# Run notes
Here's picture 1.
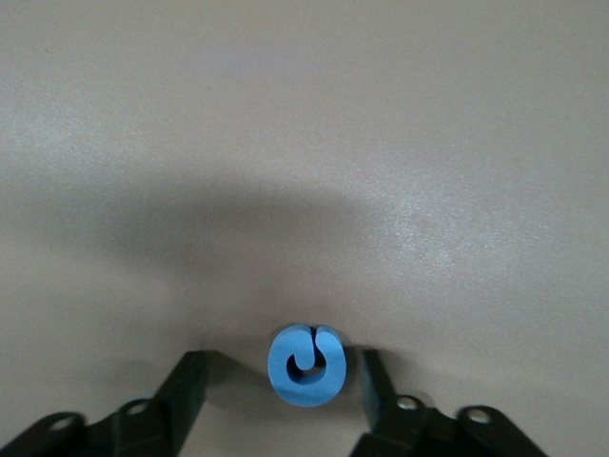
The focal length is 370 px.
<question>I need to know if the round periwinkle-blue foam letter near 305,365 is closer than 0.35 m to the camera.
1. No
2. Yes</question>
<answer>2. Yes</answer>
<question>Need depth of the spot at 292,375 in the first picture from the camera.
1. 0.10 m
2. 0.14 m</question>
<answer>2. 0.14 m</answer>
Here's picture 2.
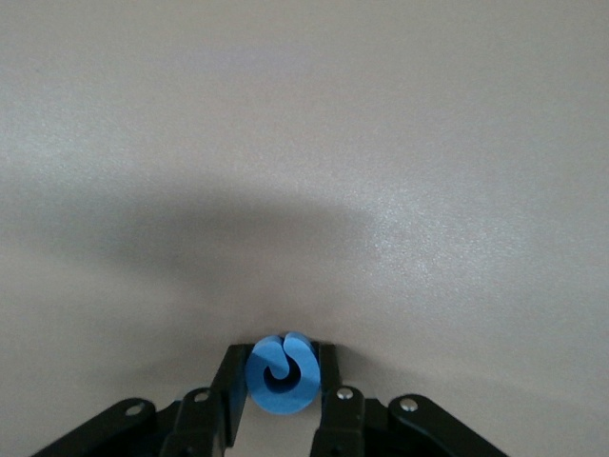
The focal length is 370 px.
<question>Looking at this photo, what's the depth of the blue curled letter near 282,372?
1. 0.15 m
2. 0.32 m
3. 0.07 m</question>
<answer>1. 0.15 m</answer>
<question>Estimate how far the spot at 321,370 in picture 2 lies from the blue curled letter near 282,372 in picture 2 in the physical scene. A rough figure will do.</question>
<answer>0.02 m.</answer>
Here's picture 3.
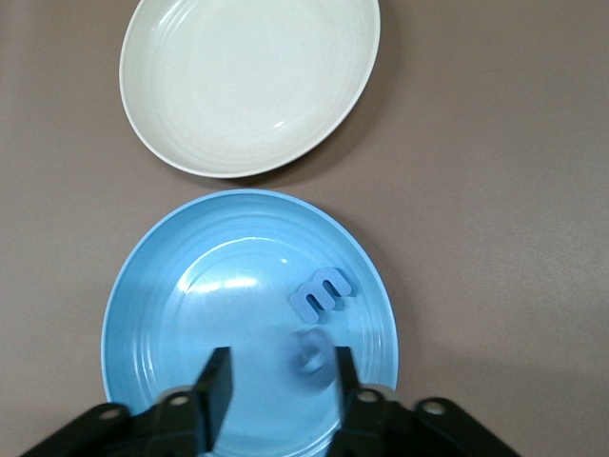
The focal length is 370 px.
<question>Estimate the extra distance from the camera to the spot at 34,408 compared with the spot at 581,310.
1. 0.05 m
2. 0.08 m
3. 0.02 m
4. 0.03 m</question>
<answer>2. 0.08 m</answer>
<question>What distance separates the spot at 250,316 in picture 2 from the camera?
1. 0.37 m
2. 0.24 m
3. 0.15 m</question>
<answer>3. 0.15 m</answer>
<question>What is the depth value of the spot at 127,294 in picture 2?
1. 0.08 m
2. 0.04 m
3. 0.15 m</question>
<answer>3. 0.15 m</answer>
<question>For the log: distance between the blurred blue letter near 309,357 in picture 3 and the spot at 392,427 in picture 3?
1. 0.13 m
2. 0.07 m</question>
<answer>1. 0.13 m</answer>
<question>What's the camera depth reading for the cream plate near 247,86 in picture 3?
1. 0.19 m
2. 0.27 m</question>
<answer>2. 0.27 m</answer>
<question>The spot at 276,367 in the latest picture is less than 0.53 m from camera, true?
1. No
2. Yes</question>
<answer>2. Yes</answer>
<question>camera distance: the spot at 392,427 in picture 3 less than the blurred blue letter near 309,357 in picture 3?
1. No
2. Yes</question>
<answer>2. Yes</answer>
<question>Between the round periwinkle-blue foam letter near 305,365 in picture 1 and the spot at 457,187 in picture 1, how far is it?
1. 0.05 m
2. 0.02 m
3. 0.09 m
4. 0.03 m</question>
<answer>3. 0.09 m</answer>
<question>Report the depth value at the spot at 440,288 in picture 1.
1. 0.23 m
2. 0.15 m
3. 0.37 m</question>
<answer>2. 0.15 m</answer>
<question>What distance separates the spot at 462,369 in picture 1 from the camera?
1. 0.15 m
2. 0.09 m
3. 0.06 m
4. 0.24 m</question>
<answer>1. 0.15 m</answer>
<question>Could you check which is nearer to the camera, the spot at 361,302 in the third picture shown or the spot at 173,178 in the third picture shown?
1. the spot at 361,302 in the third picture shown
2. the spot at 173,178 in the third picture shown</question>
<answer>1. the spot at 361,302 in the third picture shown</answer>
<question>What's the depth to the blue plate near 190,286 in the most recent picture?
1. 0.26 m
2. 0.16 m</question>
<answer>1. 0.26 m</answer>
